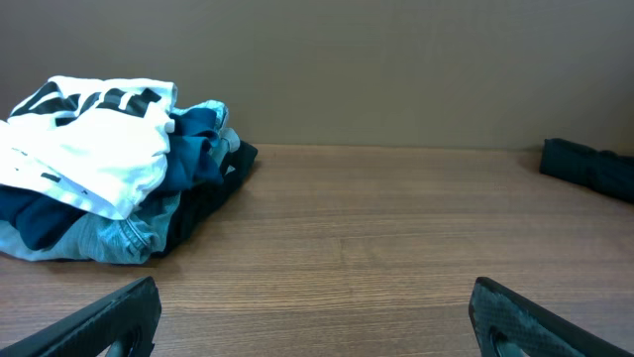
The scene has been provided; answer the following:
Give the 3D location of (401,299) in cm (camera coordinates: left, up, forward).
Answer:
(-8.3, -11.9, 31.7)

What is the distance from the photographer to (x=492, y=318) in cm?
8.3

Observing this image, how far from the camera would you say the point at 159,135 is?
32.4 cm

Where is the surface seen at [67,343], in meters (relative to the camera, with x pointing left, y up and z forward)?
(0.048, -0.032, 0.062)

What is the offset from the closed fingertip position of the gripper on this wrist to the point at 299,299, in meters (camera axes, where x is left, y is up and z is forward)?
(0.017, -0.082, 0.213)

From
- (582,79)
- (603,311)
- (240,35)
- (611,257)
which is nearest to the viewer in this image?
(603,311)

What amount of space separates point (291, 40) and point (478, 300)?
51.4 cm

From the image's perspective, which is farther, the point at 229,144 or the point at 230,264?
the point at 229,144

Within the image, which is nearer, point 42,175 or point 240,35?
point 42,175

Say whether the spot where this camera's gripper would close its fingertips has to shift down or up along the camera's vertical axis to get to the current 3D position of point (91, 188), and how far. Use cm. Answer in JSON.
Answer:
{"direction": "up", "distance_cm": 2.6}

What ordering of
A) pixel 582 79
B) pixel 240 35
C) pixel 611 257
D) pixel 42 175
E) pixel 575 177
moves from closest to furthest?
pixel 42 175 < pixel 611 257 < pixel 240 35 < pixel 575 177 < pixel 582 79

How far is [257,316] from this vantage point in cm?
28.9

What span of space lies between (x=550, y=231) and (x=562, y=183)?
0.612 feet

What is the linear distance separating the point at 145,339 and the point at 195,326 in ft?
0.699

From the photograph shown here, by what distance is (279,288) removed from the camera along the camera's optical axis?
1.046 feet

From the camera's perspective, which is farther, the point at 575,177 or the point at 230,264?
the point at 575,177

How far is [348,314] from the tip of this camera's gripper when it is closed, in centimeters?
22.4

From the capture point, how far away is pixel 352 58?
549 mm

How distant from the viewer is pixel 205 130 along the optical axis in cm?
40.7

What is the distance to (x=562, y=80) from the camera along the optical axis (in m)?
0.614

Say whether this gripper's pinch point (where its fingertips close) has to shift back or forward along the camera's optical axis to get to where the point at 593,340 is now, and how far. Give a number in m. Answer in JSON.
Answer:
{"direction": "back", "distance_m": 0.036}

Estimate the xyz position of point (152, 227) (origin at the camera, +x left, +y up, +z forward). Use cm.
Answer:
(16.3, -4.7, 31.5)

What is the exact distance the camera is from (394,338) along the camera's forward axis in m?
0.280

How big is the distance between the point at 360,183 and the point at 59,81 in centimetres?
43.3

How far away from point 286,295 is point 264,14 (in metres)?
0.417

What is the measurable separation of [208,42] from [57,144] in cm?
30.0

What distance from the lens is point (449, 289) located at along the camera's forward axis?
335mm
